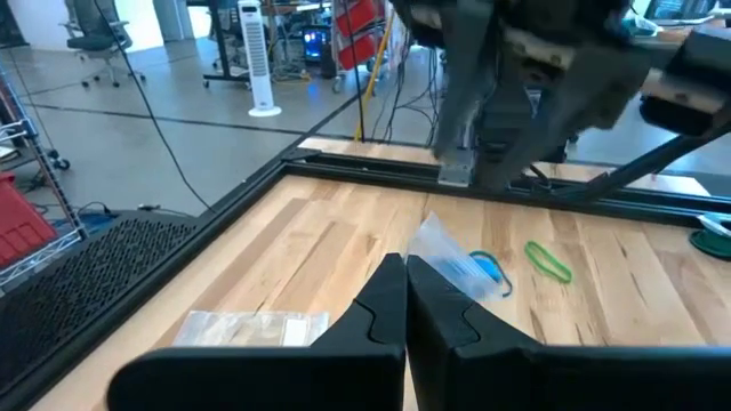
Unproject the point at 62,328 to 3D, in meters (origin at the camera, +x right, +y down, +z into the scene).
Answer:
(-0.482, 0.187, 0.575)

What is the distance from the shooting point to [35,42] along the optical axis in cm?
464.2

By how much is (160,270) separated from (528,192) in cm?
53.9

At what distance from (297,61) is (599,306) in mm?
4807

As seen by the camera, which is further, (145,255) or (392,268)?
(145,255)

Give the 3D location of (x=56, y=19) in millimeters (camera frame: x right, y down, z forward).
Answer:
(-3860, -2342, 4533)

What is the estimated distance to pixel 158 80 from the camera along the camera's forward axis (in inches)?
182.03

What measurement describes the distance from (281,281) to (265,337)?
3.33 inches

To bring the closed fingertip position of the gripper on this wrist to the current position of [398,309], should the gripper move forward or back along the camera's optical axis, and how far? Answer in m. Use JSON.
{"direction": "back", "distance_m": 0.039}

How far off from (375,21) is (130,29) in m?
3.356

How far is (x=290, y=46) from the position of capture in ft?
15.460

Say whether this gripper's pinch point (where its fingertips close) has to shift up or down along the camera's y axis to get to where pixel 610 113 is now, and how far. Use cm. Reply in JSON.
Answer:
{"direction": "up", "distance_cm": 6.8}

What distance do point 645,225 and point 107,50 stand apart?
18.269ft

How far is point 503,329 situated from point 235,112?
383.4cm

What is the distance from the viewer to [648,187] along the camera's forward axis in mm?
607

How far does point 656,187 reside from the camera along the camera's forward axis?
607mm

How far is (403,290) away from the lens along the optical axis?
8.0cm

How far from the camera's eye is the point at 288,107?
11.980 feet

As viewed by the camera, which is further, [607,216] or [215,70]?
[215,70]

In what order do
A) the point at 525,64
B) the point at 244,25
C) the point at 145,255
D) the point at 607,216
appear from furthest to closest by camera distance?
the point at 244,25 → the point at 145,255 → the point at 607,216 → the point at 525,64

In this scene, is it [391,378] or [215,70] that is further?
[215,70]

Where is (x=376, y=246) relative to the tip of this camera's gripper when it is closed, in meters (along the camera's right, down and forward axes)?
(0.001, 0.031, 0.399)

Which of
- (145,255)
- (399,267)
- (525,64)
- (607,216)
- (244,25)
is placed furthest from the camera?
(244,25)

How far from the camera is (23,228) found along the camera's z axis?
1.014 meters

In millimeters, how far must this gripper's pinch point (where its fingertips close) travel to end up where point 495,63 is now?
160

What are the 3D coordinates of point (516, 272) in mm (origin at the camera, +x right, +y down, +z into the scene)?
(184, 79, 459)

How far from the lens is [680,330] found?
378 millimetres
